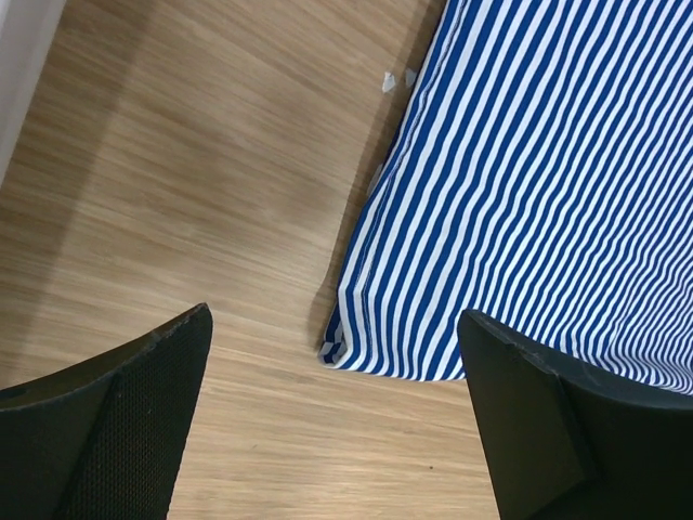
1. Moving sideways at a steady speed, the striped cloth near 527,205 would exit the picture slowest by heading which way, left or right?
Left.
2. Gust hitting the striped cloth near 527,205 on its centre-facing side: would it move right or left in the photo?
Right.
